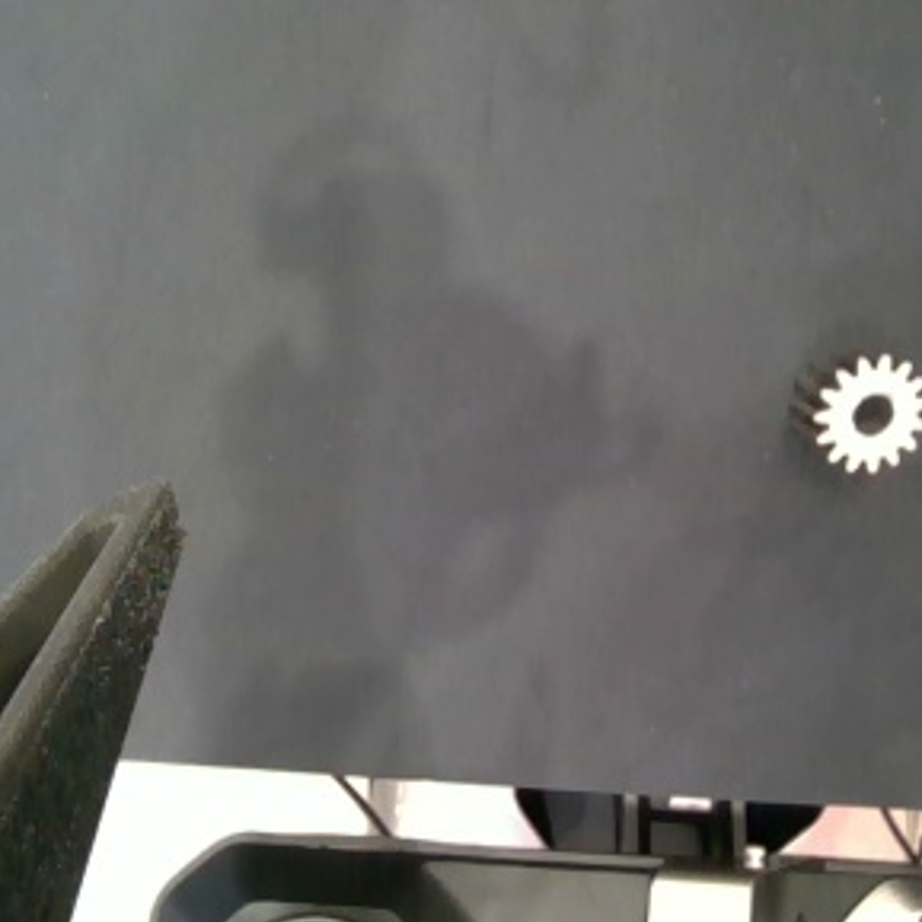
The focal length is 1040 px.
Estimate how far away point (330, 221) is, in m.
0.35
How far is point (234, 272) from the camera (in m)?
0.35
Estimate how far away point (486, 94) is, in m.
0.34
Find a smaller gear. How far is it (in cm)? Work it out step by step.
Position in the image: (862, 403)
Opposite edges: (852, 367), (877, 466)
Size in pixels = sqrt((877 - 852)^2 + (466 - 367)^2) = 102 px
Real size: about 3.7 cm
Distance from the camera = focal length * real size / size in pixels = 1040 * 3.7 / 102 = 37.7 cm
